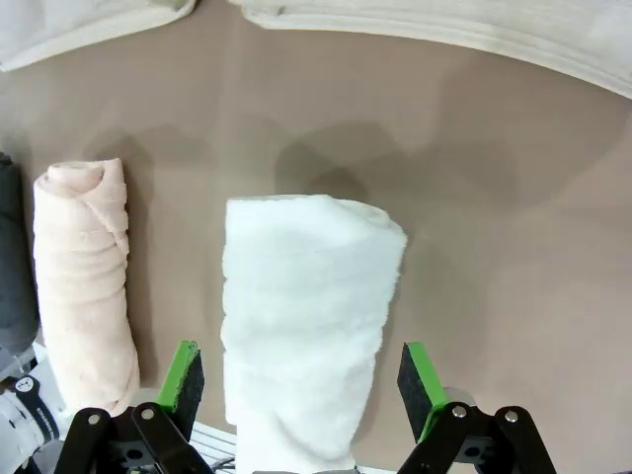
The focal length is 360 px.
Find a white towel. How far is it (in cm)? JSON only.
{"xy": [306, 317], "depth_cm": 14.9}
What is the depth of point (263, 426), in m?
0.164
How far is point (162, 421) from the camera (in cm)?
8.4
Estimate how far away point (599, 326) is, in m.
0.180
